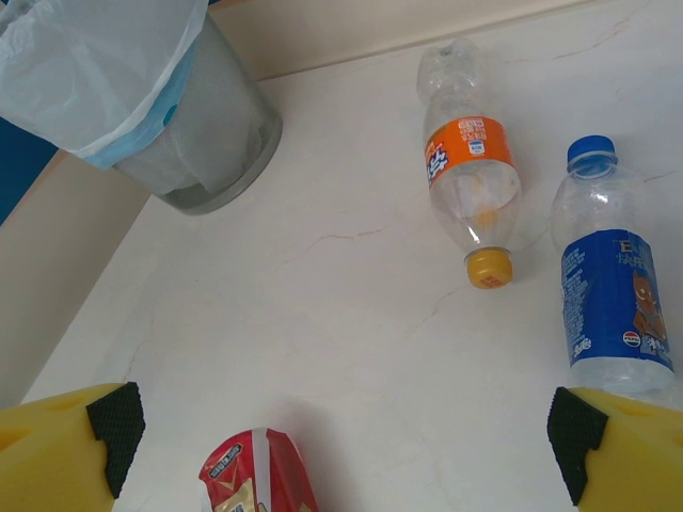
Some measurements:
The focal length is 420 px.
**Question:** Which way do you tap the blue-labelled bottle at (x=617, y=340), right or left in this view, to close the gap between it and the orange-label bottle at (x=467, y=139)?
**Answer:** left

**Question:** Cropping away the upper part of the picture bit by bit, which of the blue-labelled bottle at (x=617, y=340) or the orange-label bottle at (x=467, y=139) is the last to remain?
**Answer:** the blue-labelled bottle

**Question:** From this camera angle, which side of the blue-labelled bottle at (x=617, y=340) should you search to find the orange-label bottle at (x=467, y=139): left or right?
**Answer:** left

